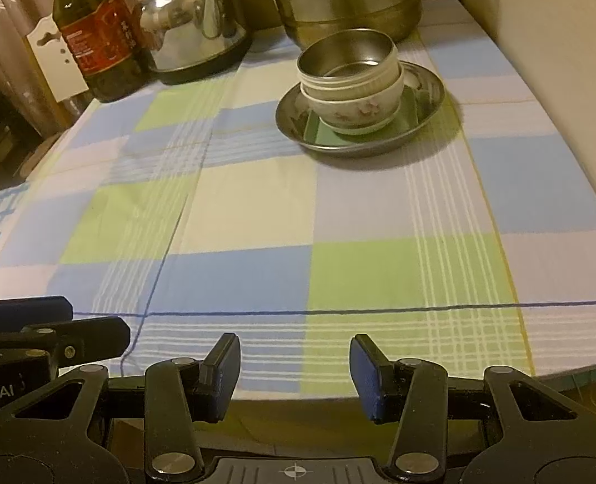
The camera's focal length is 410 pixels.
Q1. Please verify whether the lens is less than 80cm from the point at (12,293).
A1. Yes.

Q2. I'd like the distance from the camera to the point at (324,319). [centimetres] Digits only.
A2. 34.4

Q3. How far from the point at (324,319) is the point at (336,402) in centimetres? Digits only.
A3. 7.3

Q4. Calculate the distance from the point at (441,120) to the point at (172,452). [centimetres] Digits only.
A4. 50.0

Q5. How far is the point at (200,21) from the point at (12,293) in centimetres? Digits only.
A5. 56.8

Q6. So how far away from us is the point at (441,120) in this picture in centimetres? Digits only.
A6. 47.9

